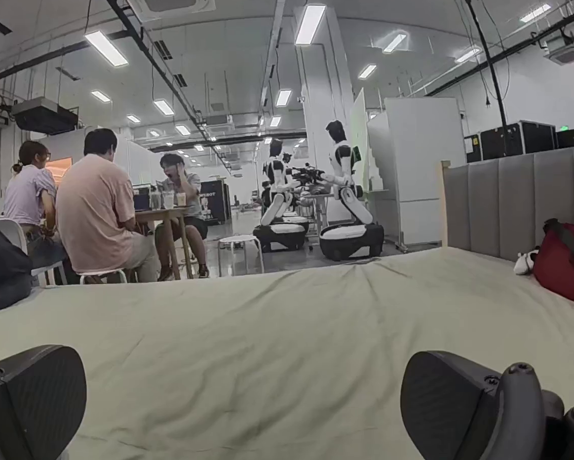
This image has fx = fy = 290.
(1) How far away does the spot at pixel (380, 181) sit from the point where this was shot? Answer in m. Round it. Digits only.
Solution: 3.6
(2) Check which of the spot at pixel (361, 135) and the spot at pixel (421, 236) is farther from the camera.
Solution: spot at pixel (361, 135)
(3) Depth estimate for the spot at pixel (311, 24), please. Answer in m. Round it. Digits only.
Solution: 3.8
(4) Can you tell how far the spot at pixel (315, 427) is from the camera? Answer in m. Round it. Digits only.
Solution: 0.3
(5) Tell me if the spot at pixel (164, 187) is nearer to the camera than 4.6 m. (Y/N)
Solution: Y.
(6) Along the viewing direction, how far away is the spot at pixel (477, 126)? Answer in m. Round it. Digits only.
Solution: 6.2
